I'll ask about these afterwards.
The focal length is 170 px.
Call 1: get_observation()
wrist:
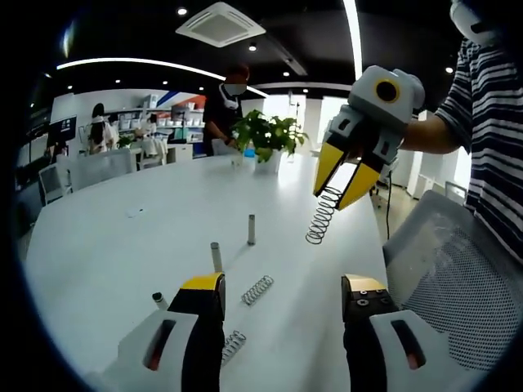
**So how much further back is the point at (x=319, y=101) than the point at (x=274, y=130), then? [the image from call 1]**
about 304.8 centimeters

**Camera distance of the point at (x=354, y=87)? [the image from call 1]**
about 15.1 centimeters

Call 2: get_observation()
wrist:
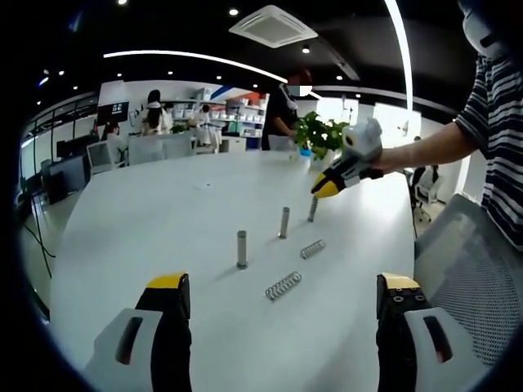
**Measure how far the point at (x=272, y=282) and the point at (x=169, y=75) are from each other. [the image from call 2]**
about 537.7 centimeters

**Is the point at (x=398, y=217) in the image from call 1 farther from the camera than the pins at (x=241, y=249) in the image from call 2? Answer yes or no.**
yes

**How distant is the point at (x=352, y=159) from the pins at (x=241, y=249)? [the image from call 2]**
about 28.6 centimeters

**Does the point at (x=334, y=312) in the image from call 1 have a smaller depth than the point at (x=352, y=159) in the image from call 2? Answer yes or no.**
yes

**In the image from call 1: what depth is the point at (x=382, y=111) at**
about 14.7 centimeters

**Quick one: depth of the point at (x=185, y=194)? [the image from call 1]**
about 52.7 centimeters

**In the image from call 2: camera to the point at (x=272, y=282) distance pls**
about 21.6 centimeters

